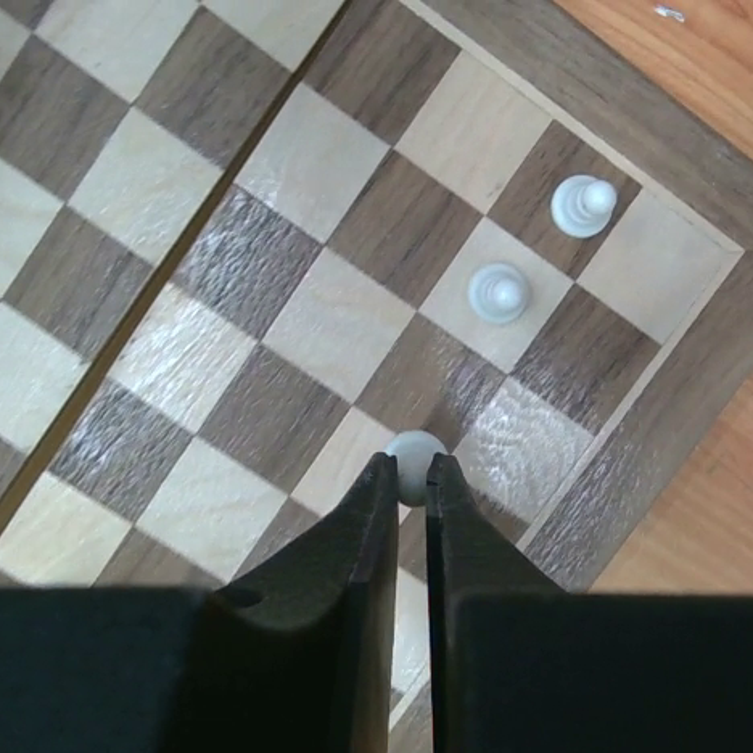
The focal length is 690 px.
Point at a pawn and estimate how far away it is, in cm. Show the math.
Position in the image: (584, 193)
Edge pixels: (552, 206), (615, 206)
Span in pixels = 615 - 552 = 63 px
Real span ≈ 1.6 cm
Depth = focal length * real span / span in pixels = 690 * 1.6 / 63 = 17.5 cm
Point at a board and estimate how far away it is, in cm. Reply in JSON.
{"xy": [145, 322], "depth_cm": 18.0}
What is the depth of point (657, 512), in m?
0.219
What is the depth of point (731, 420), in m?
0.216
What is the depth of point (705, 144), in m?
0.181
